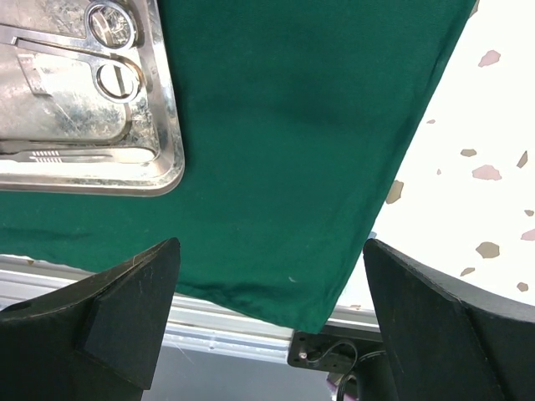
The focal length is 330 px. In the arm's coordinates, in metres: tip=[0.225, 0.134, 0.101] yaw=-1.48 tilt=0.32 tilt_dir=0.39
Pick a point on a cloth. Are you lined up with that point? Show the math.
Cloth: pixel (303, 95)
Where the gripper would land: (285, 161)
Error right in the picture: about 0.010 m
Error up in the picture: about 0.045 m
Picture right, in the arm's axes = (cos(yaw), sin(yaw)) = (cos(-1.48), sin(-1.48)) = (0.091, -0.996)
Picture up, in the arm's axes = (-sin(yaw), cos(yaw)) = (0.996, 0.091)
Move = error right * picture right + error up * picture up = 0.010 * (0.091, -0.996) + 0.045 * (0.996, 0.091) = (0.046, -0.006) m
Target = tip + move = (0.225, 0.134) + (0.046, -0.006) = (0.271, 0.128) m
Distance to move = sqrt(0.046^2 + (-0.006)^2) = 0.046 m
Lined up (within 0.02 m)? 0.046 >= 0.02, so no
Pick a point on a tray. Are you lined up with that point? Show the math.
Tray: pixel (71, 139)
Where the gripper would land: (285, 161)
Error right in the picture: about -0.151 m
Error up in the picture: about 0.011 m
Picture right, in the arm's axes = (cos(yaw), sin(yaw)) = (cos(-1.48), sin(-1.48)) = (0.091, -0.996)
Picture up, in the arm's axes = (-sin(yaw), cos(yaw)) = (0.996, 0.091)
Move = error right * picture right + error up * picture up = -0.151 * (0.091, -0.996) + 0.011 * (0.996, 0.091) = (-0.003, 0.151) m
Target = tip + move = (0.225, 0.134) + (-0.003, 0.151) = (0.222, 0.285) m
Distance to move = sqrt((-0.003)^2 + 0.151^2) = 0.151 m
Lined up (within 0.02 m)? 0.151 >= 0.02, so no
